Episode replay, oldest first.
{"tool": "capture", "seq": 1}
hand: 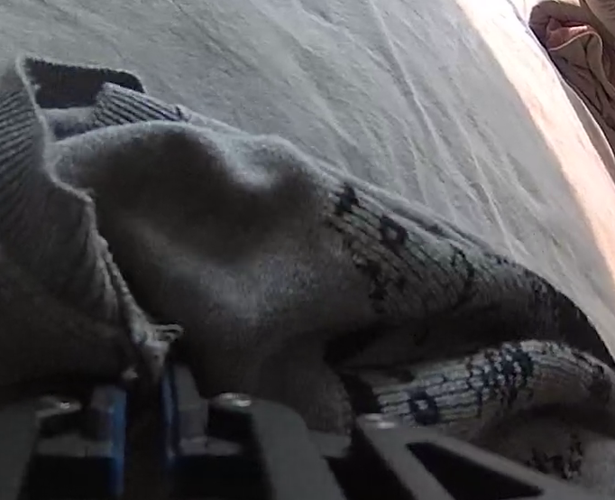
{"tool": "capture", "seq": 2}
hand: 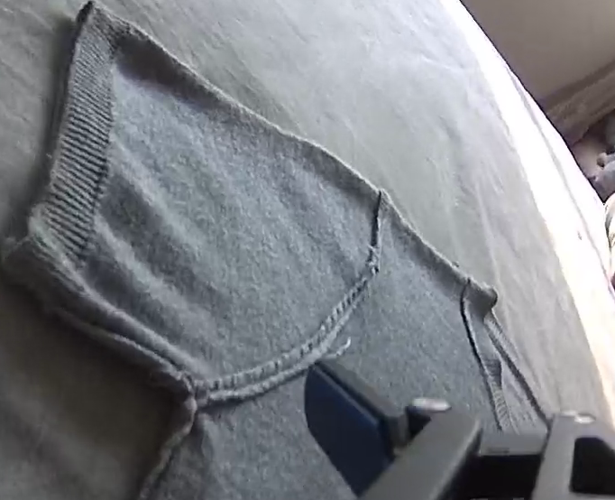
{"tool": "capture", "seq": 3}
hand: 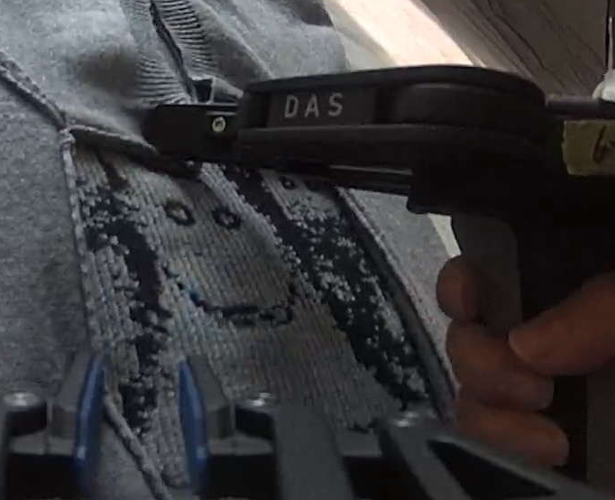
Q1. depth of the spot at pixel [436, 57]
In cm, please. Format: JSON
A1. {"value_cm": 66.7}

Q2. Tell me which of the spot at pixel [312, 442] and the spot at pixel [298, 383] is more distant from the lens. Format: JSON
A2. {"value": "spot at pixel [298, 383]"}

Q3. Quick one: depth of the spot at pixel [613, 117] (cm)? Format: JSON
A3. {"value_cm": 15.2}

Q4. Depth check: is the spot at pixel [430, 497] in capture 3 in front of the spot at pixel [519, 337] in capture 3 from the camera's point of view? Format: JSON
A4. {"value": true}

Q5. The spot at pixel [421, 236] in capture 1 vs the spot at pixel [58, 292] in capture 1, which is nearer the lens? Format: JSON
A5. {"value": "spot at pixel [58, 292] in capture 1"}

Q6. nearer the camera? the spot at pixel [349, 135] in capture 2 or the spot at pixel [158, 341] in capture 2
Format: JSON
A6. {"value": "spot at pixel [158, 341] in capture 2"}

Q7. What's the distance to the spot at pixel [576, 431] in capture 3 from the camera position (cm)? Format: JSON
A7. {"value_cm": 19.4}

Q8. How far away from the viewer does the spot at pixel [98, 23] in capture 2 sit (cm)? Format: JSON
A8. {"value_cm": 25.0}

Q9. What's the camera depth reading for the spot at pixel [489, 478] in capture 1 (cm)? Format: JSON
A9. {"value_cm": 8.4}

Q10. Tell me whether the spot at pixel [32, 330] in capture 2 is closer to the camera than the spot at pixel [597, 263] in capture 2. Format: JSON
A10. {"value": true}

